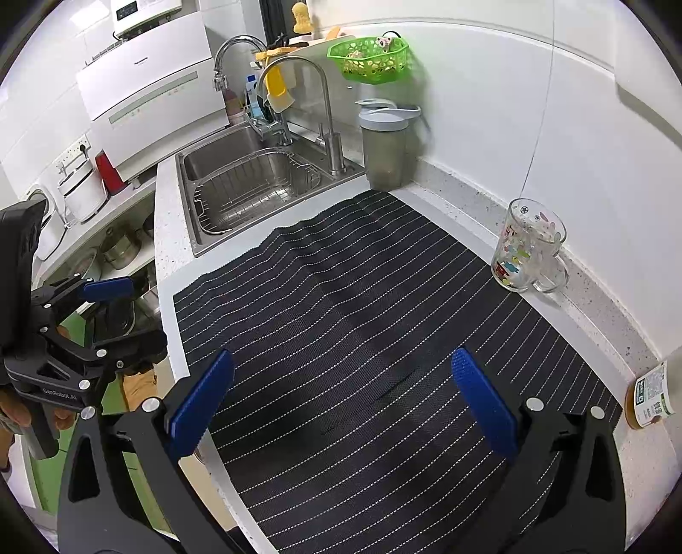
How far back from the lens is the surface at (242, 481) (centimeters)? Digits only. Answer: 20.6
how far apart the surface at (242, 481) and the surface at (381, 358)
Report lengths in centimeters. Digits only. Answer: 21.6
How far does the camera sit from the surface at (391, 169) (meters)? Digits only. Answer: 0.449
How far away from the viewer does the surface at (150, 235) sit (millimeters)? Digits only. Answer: 1117
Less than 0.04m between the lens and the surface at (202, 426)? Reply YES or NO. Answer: NO.
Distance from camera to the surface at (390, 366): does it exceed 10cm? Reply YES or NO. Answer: YES.
